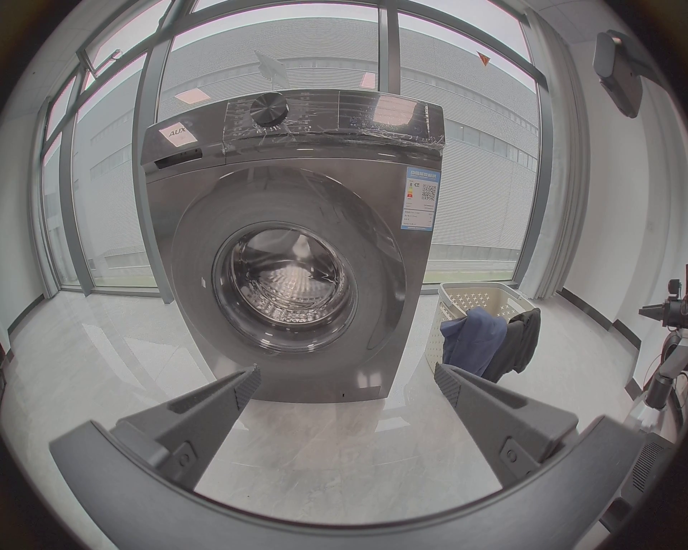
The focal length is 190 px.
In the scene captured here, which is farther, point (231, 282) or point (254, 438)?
point (254, 438)

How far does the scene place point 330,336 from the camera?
1.346 ft

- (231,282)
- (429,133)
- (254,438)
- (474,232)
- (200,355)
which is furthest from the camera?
(474,232)

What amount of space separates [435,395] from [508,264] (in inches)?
58.72

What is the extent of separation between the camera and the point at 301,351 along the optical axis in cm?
42.0

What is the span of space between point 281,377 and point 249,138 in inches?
21.08

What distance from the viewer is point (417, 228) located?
0.328 meters

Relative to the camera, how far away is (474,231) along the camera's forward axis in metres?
1.205

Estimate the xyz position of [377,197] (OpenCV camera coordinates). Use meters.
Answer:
(0.056, -0.130, 0.298)

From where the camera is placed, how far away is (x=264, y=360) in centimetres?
41.7

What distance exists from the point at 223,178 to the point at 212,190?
2.9 centimetres

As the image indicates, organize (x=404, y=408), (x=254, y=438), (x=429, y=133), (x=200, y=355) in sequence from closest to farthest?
(x=429, y=133) < (x=254, y=438) < (x=404, y=408) < (x=200, y=355)

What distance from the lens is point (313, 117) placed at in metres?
0.231

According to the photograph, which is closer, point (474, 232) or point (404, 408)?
point (404, 408)

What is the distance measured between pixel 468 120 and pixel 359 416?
1715 mm

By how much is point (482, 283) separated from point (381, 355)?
57.8 cm

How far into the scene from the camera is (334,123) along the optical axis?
0.237 meters

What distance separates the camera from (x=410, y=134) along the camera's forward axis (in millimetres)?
247

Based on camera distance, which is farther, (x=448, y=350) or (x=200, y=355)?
(x=200, y=355)

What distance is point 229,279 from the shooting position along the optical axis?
1.211 feet

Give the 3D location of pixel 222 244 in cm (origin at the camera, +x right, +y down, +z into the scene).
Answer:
(-22.0, -5.5, 30.2)

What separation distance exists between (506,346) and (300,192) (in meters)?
0.753

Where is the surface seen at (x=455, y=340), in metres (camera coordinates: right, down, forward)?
(0.351, 0.207, 0.514)
